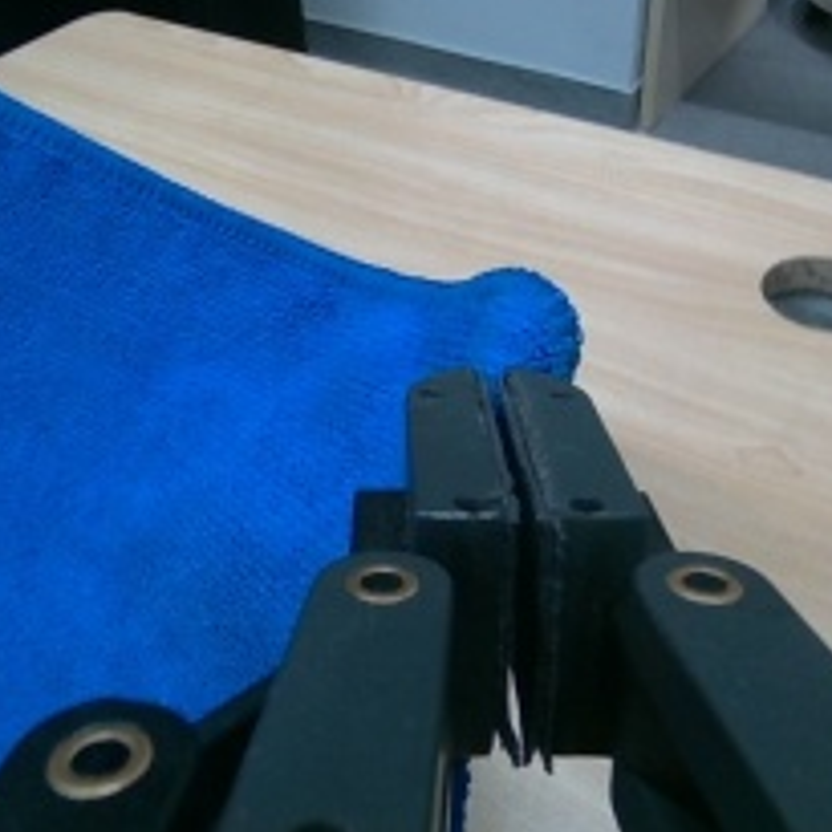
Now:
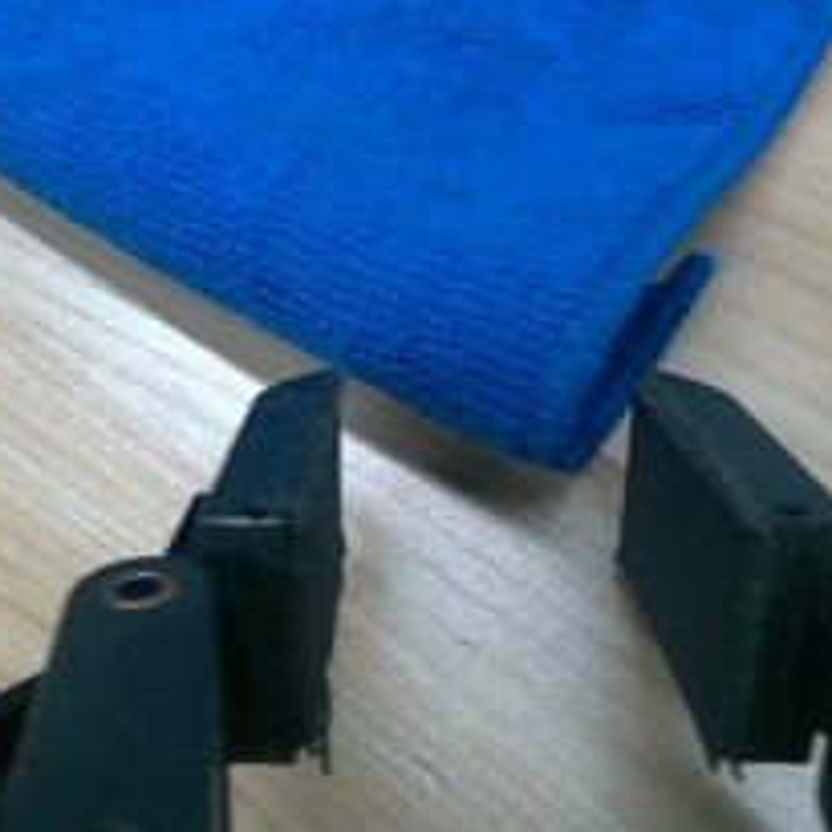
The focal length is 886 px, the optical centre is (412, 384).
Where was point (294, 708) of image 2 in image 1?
on the gripper
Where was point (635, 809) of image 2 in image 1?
out of view
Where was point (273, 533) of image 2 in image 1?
on the gripper
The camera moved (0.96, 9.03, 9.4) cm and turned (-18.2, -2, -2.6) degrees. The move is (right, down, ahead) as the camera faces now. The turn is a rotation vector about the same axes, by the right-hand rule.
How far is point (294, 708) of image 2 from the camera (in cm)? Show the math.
Match in image 1: it moves with the camera, so can't triangulate
Estimated depth ≈ 7.3 cm
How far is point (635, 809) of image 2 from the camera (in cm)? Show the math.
Match in image 1: out of view, so can't triangulate
Estimated depth ≈ 10.0 cm
